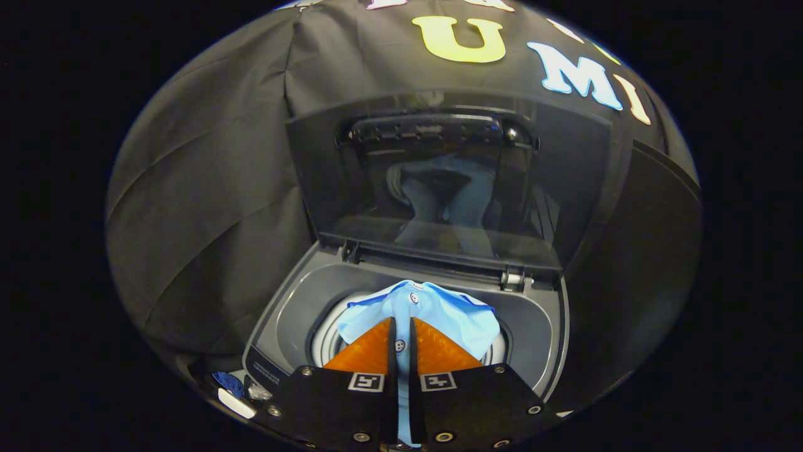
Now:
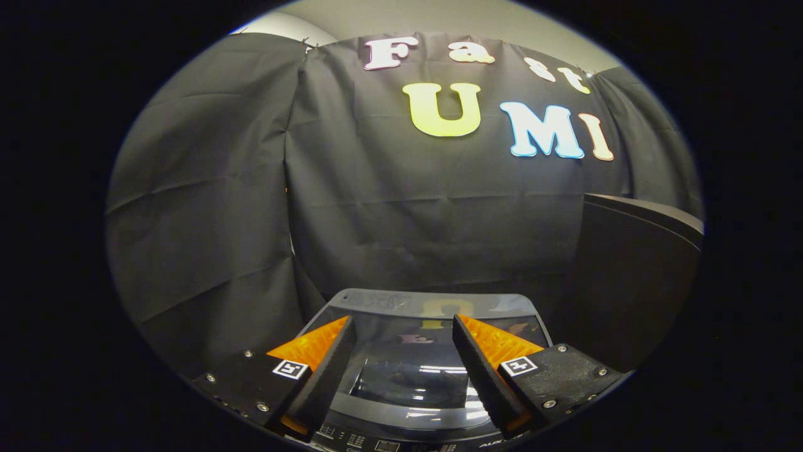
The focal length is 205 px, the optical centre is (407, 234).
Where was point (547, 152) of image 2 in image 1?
[582, 93]
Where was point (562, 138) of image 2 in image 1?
[598, 85]
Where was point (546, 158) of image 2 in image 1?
[582, 97]
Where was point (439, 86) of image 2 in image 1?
[454, 20]
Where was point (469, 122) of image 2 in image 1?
[492, 51]
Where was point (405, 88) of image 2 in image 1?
[415, 20]
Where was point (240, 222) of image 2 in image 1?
[244, 163]
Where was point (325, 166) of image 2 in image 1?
[330, 93]
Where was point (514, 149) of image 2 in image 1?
[546, 83]
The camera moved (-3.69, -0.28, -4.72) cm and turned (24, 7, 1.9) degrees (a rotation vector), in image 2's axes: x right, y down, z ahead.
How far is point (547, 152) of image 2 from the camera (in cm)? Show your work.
In image 1: (582, 93)
Lens distortion: too large to triangulate
Estimated depth ~ 63.1 cm
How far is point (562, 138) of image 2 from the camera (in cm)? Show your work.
In image 1: (598, 85)
Lens distortion: too large to triangulate
Estimated depth ~ 58.9 cm
